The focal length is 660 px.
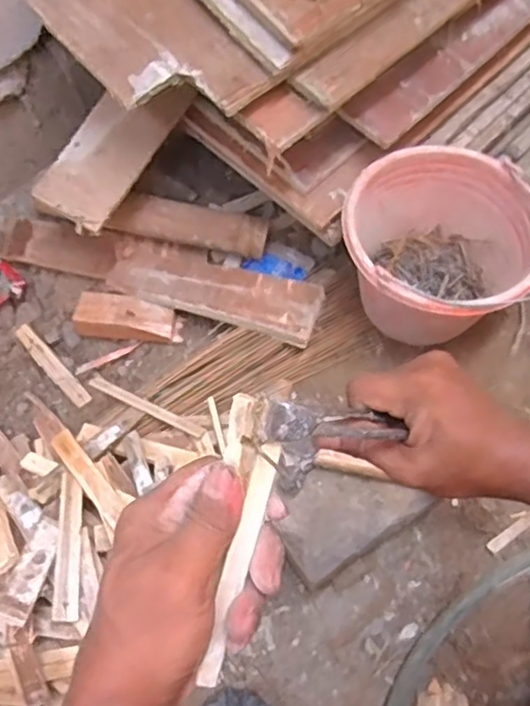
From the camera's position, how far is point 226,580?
304 millimetres

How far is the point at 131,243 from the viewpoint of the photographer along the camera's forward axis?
1053mm

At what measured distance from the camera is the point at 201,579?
0.897 feet

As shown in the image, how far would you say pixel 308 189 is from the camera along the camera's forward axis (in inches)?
35.86

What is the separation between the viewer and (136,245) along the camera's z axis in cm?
105.9

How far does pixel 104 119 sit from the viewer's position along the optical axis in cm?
95.0

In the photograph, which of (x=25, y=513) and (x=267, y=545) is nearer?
(x=267, y=545)

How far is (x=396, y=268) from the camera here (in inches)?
38.27

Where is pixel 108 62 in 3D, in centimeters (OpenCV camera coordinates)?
(-18.0, -33.0, 81.4)

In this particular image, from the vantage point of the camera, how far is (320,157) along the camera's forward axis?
93.3cm

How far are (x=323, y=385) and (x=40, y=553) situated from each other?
1.454 ft

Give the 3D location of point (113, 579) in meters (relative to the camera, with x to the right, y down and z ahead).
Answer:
(-0.066, 0.099, 0.279)

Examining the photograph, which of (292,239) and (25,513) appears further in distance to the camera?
(292,239)

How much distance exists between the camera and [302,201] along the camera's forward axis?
92.0 centimetres

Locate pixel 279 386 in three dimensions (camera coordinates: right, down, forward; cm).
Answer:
(2.0, 4.9, 92.0)

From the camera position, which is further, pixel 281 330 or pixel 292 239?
pixel 292 239

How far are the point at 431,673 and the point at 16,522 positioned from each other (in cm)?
52.1

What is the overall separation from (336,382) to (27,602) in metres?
0.502

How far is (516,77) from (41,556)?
0.940 meters

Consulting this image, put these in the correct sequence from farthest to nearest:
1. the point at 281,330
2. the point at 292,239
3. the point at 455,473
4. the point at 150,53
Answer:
the point at 292,239
the point at 281,330
the point at 150,53
the point at 455,473

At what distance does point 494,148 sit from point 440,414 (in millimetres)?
838

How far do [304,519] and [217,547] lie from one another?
0.465 meters

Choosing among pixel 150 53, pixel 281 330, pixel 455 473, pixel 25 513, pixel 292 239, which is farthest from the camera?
pixel 292 239
